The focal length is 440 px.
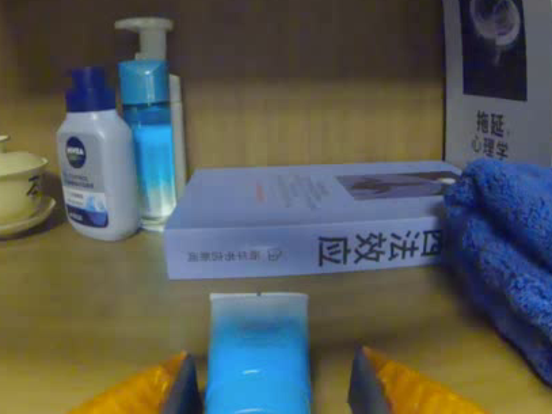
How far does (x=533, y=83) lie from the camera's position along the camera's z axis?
0.248 m

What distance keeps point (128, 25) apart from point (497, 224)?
302 millimetres

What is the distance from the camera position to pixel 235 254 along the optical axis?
24.2 centimetres

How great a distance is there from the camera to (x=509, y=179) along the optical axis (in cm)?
18.3

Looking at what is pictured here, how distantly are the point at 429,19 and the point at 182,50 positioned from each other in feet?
0.762

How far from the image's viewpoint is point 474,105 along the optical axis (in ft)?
1.095

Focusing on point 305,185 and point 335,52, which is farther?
point 335,52

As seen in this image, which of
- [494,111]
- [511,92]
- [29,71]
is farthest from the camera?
[29,71]

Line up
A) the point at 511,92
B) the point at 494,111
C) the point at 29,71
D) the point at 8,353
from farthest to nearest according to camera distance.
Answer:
the point at 29,71
the point at 494,111
the point at 511,92
the point at 8,353

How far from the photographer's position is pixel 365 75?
0.381 meters

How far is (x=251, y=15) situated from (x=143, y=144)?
0.162m

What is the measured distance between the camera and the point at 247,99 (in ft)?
1.243

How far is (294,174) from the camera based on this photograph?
0.363m

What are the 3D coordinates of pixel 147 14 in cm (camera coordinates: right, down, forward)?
(-11.3, -19.3, 34.4)

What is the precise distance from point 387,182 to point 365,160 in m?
0.085

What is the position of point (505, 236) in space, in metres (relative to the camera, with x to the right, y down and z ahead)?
(0.099, 0.015, 0.173)

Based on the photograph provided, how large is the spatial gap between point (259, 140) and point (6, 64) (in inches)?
10.17

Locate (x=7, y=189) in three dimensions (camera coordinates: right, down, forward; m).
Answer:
(-0.203, -0.014, 0.293)

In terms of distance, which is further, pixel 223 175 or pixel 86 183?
pixel 223 175

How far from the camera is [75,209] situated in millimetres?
308

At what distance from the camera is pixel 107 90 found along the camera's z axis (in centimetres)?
29.3

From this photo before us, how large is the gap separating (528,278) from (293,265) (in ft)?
0.431

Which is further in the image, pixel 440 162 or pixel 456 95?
pixel 440 162
